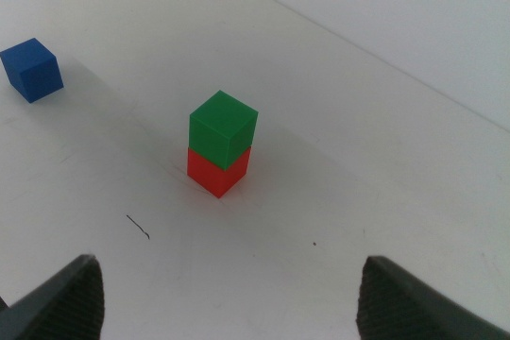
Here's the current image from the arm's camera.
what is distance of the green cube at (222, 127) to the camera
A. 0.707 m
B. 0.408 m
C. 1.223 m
B.

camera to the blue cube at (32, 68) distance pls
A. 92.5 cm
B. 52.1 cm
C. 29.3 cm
B.

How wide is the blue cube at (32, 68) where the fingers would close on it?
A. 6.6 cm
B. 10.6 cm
A.

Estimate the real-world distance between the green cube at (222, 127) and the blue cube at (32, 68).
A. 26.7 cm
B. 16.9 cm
A.

